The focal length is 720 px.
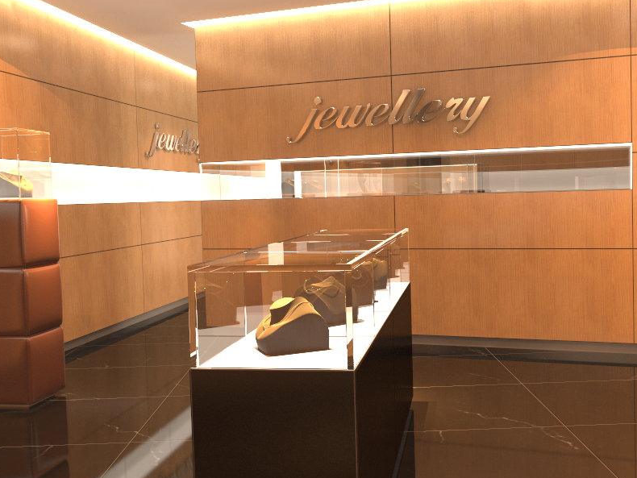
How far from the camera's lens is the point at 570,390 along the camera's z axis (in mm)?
5135

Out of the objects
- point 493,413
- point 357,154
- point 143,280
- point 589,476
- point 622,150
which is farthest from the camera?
point 143,280

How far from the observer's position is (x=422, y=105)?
670 cm

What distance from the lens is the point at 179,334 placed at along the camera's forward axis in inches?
310

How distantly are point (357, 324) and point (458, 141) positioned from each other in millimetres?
4330

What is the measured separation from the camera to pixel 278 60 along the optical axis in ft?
23.7

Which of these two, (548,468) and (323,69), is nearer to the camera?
(548,468)

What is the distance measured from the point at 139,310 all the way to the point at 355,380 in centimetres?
659

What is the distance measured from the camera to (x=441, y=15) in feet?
21.6

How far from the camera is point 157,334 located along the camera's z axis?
7.91 meters

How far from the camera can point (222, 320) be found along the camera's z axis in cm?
260

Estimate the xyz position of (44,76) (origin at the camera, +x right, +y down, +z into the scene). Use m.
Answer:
(-2.57, -1.52, 6.83)

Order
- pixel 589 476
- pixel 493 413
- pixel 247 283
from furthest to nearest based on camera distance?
1. pixel 493 413
2. pixel 589 476
3. pixel 247 283

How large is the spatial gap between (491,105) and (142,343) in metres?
4.21

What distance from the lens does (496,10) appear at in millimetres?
6380

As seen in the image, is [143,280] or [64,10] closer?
[64,10]

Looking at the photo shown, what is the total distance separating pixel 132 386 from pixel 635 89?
4854 millimetres

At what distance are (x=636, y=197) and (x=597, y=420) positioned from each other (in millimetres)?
2399

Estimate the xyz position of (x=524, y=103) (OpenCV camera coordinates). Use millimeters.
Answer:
(1857, -1222, 6341)

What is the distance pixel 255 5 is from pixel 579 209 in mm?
3584

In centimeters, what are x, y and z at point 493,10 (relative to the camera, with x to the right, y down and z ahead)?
(159, -207, 639)

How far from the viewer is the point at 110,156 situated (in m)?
8.05

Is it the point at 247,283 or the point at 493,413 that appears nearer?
the point at 247,283
